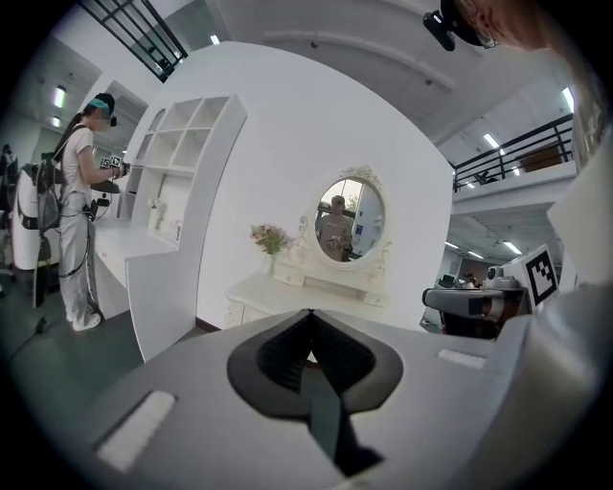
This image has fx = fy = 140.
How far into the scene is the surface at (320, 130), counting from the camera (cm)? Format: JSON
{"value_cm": 89.0}
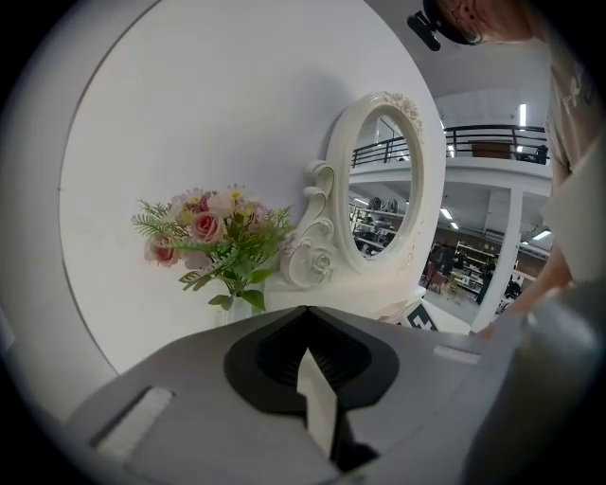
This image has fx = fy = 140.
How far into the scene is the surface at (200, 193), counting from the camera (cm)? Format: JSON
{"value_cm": 14.4}
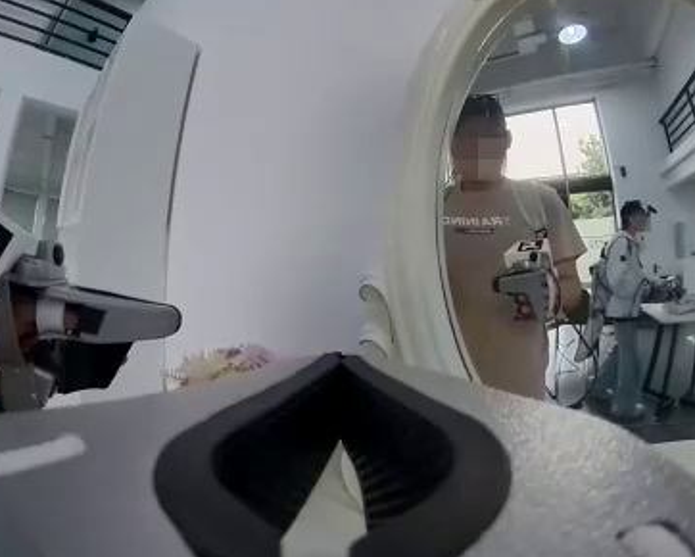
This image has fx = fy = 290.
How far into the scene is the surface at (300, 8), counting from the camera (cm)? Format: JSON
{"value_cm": 43.1}
